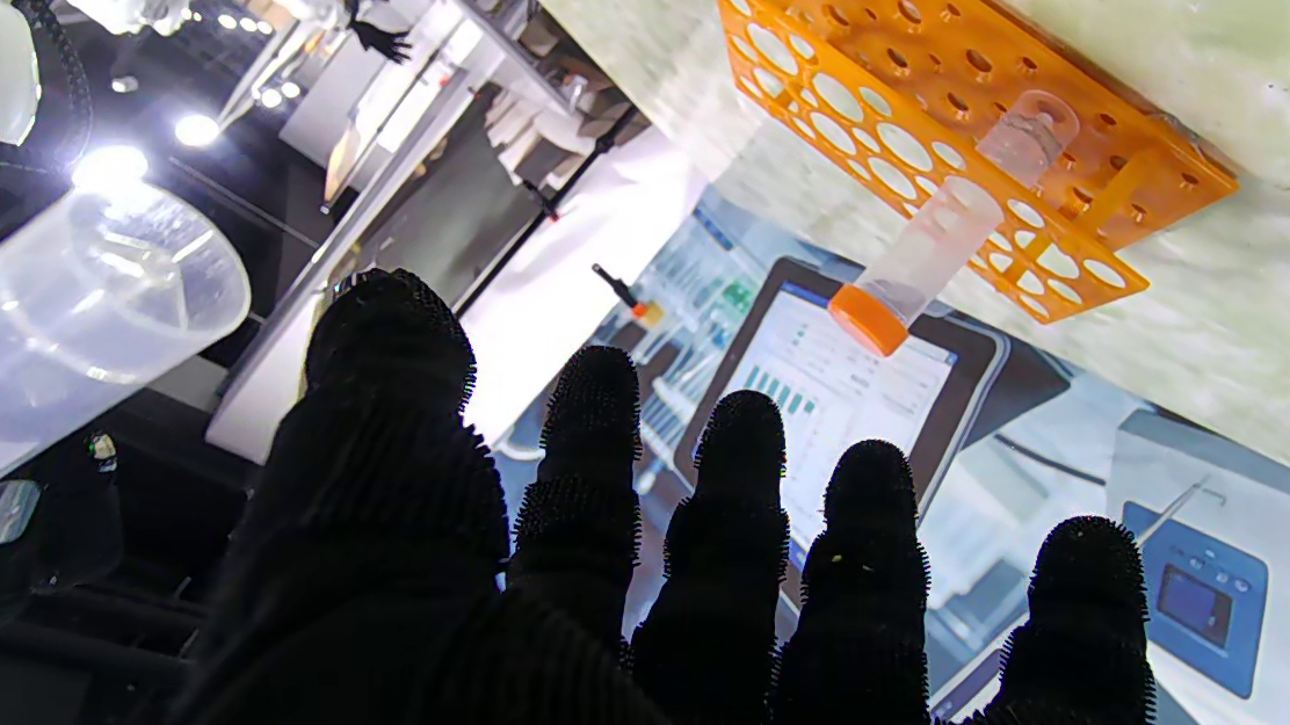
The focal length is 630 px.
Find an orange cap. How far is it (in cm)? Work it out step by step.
Location: (868, 320)
Edges: (835, 294), (900, 345)
Apparent size = √((900 − 835)² + (345 − 294)²) = 83 px
Physical size ≈ 3.3 cm
Depth = focal length × physical size / apparent size = 630 × 3.3 / 83 = 25.0 cm
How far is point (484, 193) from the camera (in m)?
1.829
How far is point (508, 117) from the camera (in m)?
2.091
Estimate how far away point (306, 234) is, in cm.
359.0
